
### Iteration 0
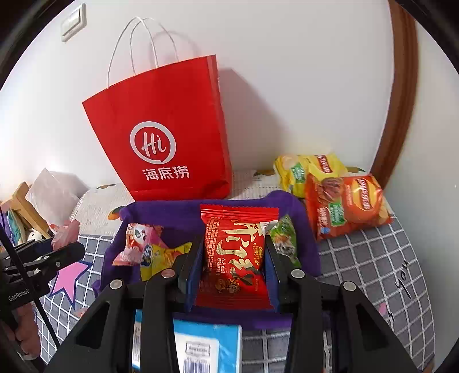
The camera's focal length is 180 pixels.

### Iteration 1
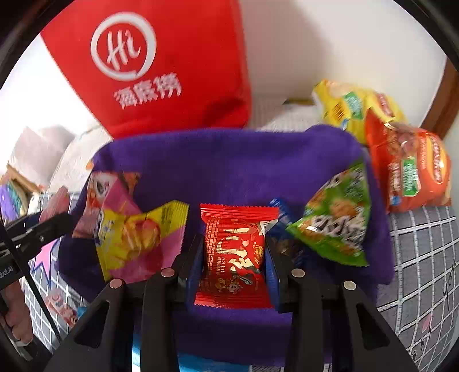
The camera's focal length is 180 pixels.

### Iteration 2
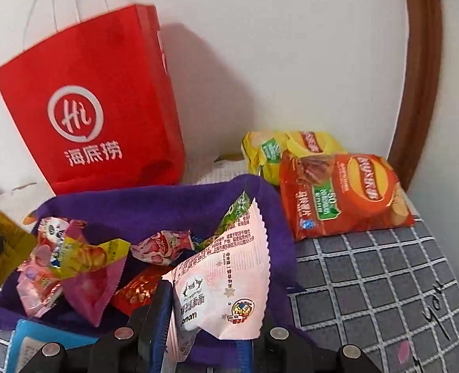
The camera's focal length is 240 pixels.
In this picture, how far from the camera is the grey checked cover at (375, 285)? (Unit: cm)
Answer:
22.3 centimetres
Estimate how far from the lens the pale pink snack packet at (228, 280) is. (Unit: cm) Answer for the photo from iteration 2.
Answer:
8.3 centimetres
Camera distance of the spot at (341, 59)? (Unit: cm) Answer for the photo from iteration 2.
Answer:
36.2 centimetres
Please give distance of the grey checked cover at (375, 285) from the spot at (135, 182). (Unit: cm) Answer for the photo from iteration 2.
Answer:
34.5 centimetres
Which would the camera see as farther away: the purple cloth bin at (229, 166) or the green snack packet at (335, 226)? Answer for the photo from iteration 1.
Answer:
the purple cloth bin
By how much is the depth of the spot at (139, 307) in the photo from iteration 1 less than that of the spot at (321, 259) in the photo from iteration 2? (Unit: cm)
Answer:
19.1 centimetres
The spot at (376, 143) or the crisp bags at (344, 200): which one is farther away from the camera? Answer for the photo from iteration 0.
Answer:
the spot at (376, 143)
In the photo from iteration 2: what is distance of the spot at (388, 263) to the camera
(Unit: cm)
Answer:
24.3 centimetres
